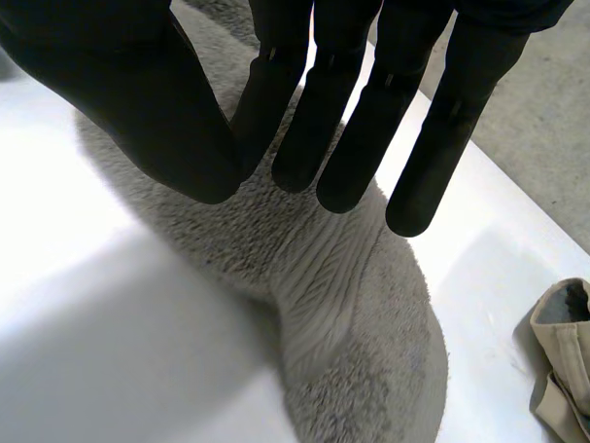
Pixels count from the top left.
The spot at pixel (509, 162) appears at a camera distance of 60.8 cm.
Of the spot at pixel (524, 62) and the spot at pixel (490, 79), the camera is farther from the spot at pixel (524, 62).
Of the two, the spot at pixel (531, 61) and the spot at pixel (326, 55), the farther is the spot at pixel (531, 61).
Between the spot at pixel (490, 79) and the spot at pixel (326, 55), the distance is 5.2 cm.
